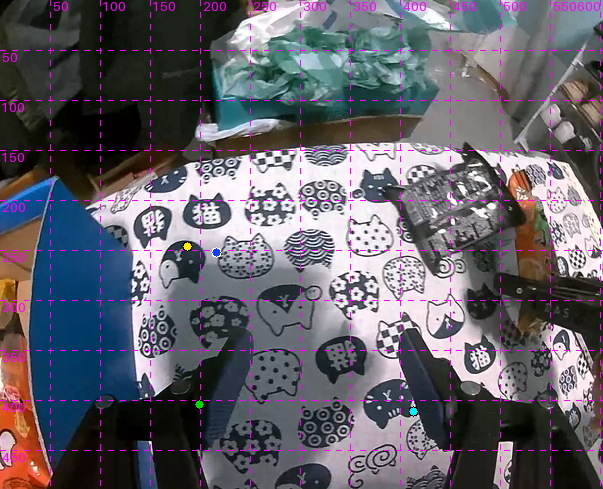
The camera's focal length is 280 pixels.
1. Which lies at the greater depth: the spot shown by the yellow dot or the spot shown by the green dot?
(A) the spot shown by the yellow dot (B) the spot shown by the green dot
(A)
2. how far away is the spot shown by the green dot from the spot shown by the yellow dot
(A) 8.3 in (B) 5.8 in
(B)
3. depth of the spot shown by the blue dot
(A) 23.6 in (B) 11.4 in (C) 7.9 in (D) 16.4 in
(C)
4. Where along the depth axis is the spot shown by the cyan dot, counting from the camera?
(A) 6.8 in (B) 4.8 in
(A)
